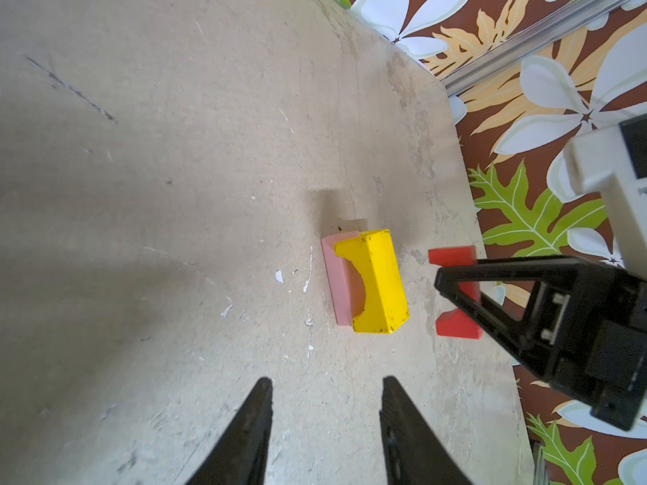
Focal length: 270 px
Tell me how much more distant the point at 334,31 is than the point at 35,156. Report lengths in centimeters. Digits only.
16.4

Could you figure out which of the point at 464,381 and the point at 194,278 is farther away?
point at 464,381

I'm trying to figure out if the point at 582,272 or the point at 56,442 is closer to the camera. Which?
point at 56,442

What depth would a depth sensor at the camera report for the point at 354,253? Report lengths in centimeters. Digits only.
17.2

How far is the point at 354,253 away from the point at 464,381? Report lengths in centimeters. Digits only.
27.5

Calculate the distance from the point at 35,156 to the point at 582,272. Report lengths in centimeters. Digits only.
24.9

